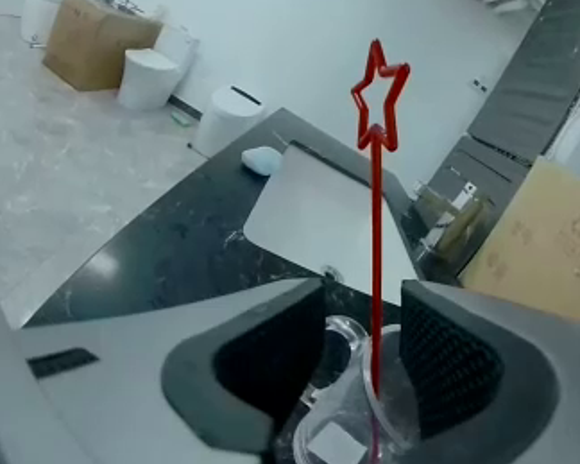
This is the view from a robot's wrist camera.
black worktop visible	1
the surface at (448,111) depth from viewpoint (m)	2.18
